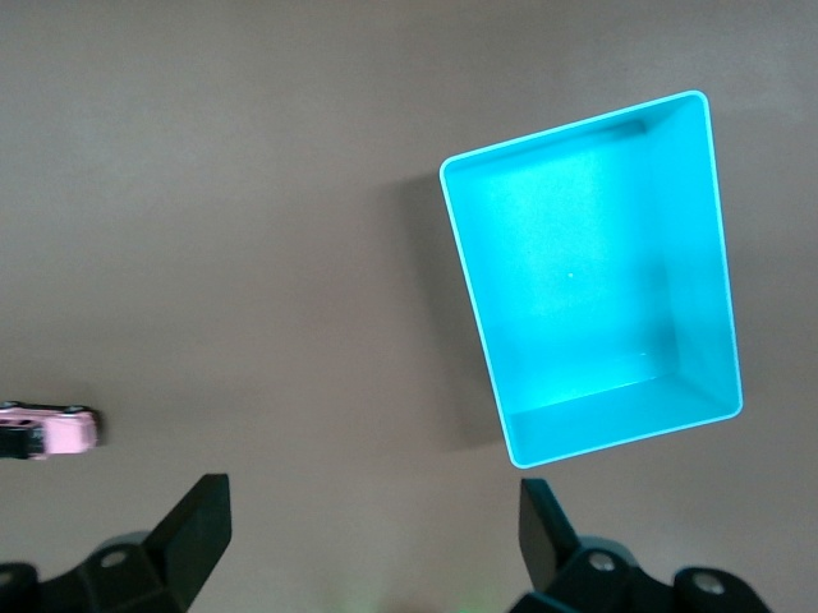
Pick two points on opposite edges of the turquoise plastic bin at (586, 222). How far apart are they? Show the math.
True span ≈ 25.4 cm
Edge pixels: (475, 312), (725, 250)
Span in the image = √((725 - 475)² + (312 - 250)²) = 258 px
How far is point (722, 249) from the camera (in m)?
0.46
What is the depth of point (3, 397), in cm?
59.9
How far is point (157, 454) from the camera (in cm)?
61.7
